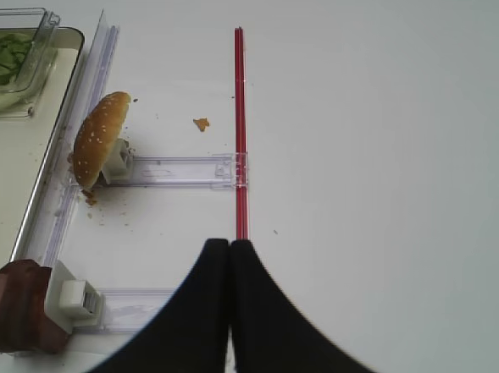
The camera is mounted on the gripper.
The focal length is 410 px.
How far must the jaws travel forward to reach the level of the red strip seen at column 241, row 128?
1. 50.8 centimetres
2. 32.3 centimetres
2
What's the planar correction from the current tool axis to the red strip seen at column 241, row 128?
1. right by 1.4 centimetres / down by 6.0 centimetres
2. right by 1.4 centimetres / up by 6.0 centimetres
1
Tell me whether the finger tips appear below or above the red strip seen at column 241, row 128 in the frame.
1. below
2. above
1
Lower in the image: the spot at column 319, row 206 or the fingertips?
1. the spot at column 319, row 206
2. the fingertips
2
